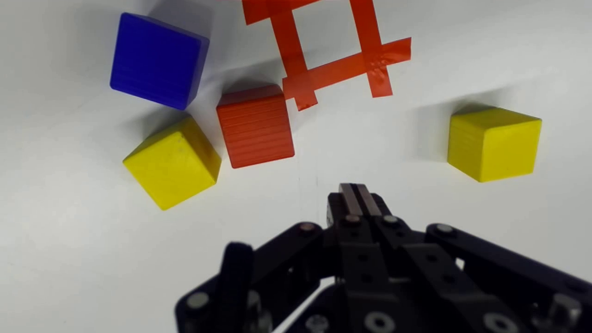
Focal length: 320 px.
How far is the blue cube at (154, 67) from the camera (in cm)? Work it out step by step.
Real size ≈ 5.1 cm
Edge pixels: (144, 99), (168, 24)
Apparent size = √((168 − 144)² + (99 − 24)²) = 79 px
Depth = focal length × real size / apparent size = 320 × 5.1 / 79 = 20.7 cm
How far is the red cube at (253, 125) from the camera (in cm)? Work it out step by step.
Real size ≈ 4.9 cm
Edge pixels: (222, 132), (288, 119)
Apparent size = √((288 − 222)² + (132 − 119)²) = 67 px
Depth = focal length × real size / apparent size = 320 × 4.9 / 67 = 23.4 cm
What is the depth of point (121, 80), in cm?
20.9
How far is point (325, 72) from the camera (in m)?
0.271
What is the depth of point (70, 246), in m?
0.304
